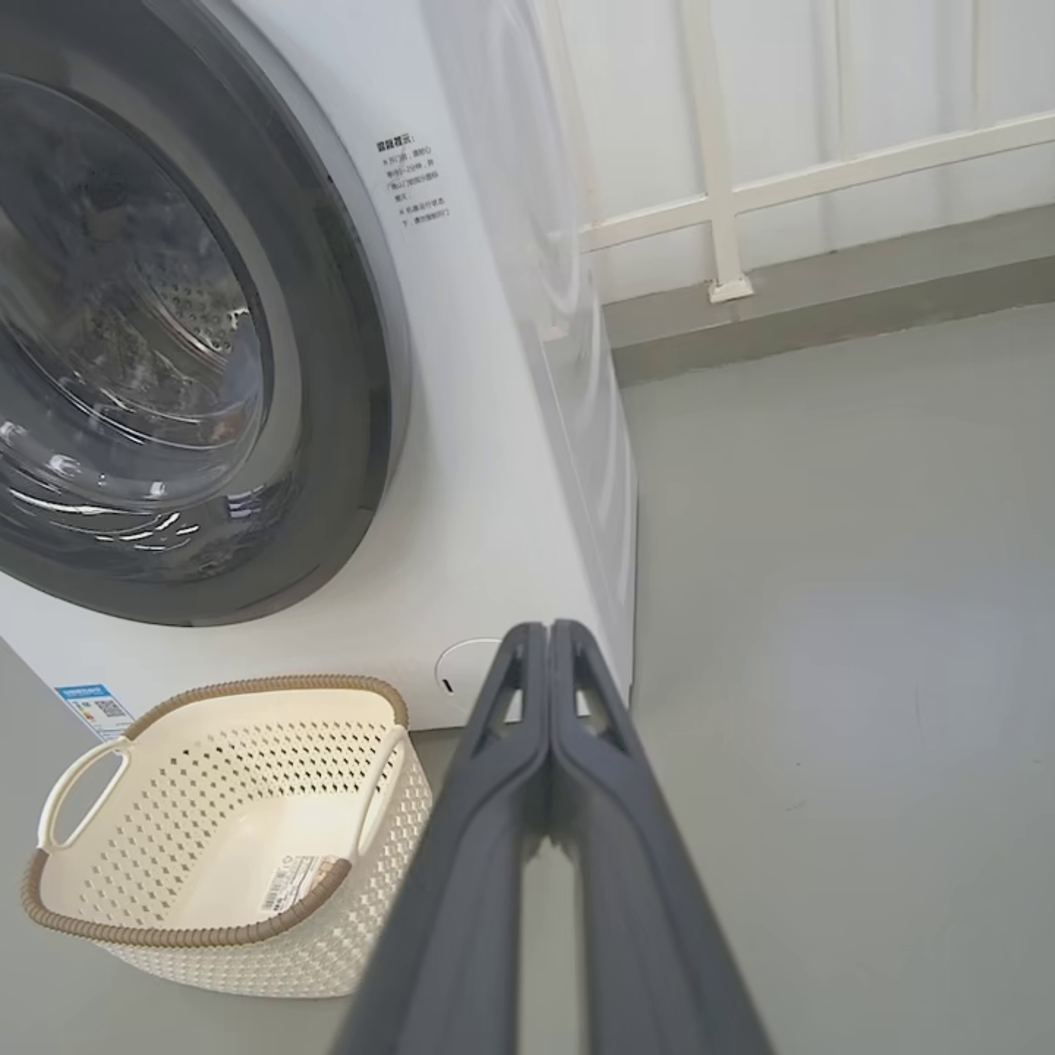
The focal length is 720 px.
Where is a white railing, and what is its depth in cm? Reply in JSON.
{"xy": [756, 192], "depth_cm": 111.0}
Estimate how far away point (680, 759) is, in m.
0.589
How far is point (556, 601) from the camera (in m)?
0.552
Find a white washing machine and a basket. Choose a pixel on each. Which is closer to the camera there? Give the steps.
White washing machine: at (327, 393), depth ≈ 43.1 cm
Basket: at (223, 874), depth ≈ 63.4 cm
Compare the depths: 43.1 < 63.4
Answer: white washing machine
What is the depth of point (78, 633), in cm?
66.0
